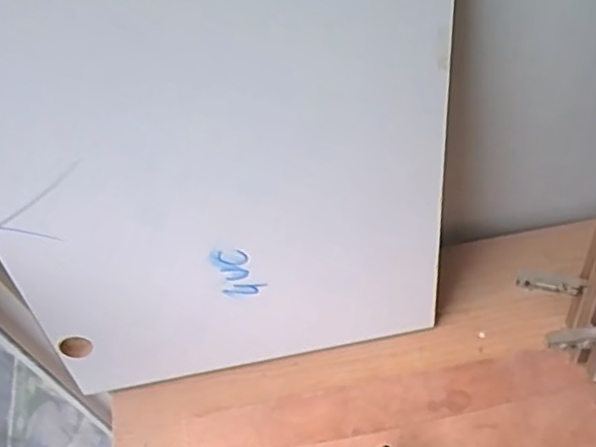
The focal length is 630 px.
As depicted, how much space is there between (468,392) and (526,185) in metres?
0.260

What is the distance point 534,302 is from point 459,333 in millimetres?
113

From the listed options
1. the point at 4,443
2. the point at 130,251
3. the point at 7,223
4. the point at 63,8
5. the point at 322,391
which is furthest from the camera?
the point at 4,443

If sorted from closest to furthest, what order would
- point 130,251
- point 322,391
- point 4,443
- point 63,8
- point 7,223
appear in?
point 63,8 < point 7,223 < point 130,251 < point 322,391 < point 4,443

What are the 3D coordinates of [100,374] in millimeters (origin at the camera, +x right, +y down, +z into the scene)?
(-225, 175, 721)

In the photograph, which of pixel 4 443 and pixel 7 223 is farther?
pixel 4 443

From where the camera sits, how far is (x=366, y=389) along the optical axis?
72.0 centimetres

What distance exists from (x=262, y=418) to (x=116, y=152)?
0.335m

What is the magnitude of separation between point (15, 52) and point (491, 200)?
1.792 ft

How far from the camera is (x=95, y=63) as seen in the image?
515 millimetres

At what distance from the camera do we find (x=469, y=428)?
26.89 inches

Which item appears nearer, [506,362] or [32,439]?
[506,362]

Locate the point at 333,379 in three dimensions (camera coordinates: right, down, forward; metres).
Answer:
(0.043, 0.185, 0.730)

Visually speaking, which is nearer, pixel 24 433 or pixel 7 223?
pixel 7 223

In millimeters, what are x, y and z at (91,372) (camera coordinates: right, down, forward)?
(-234, 171, 715)

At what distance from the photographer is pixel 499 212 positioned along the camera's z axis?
2.594ft

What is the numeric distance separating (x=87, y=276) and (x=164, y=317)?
0.106m

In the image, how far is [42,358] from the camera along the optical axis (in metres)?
0.929

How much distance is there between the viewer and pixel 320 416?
0.701 m

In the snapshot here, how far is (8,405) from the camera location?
808 millimetres

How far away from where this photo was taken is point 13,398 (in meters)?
0.817

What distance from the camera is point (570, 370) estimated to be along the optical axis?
2.340 feet

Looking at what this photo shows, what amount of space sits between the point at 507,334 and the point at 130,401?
0.462 m
